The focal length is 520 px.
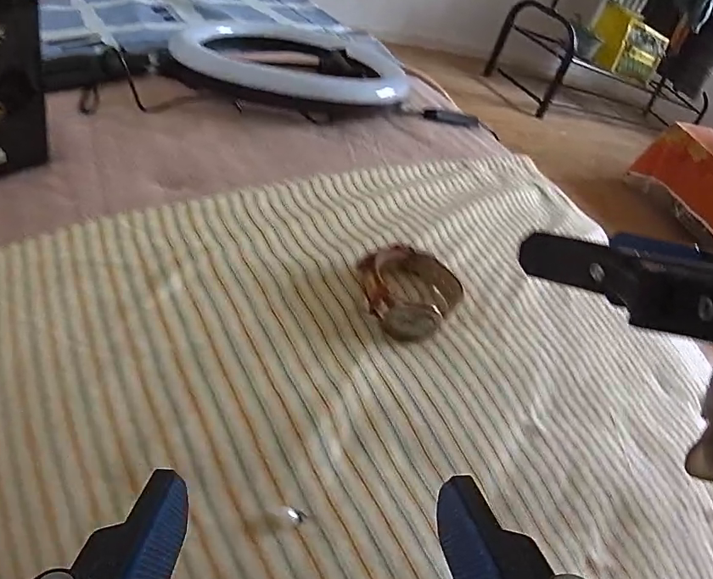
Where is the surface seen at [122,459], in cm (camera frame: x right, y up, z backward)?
(-9.6, -6.9, -19.2)

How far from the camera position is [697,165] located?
4.460ft

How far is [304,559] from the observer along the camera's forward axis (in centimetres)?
18.7

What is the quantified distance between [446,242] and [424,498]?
0.629 feet

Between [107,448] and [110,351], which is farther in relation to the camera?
[110,351]

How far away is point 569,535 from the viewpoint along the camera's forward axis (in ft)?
0.76

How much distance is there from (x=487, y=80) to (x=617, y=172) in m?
0.60

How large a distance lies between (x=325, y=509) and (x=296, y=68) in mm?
470

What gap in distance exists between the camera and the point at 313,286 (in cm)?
29.6

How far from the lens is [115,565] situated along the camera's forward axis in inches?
2.81

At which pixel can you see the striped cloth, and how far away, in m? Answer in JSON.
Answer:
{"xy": [153, 359], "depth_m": 0.231}

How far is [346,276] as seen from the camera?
12.23 inches

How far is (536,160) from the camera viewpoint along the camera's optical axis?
145.2 cm

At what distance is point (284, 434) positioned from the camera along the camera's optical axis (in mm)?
224

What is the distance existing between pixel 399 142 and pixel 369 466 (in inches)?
12.97

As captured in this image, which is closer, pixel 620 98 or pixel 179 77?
pixel 179 77

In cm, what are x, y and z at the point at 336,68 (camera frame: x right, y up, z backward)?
(-1.7, 23.9, -52.9)

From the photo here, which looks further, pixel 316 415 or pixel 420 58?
pixel 420 58
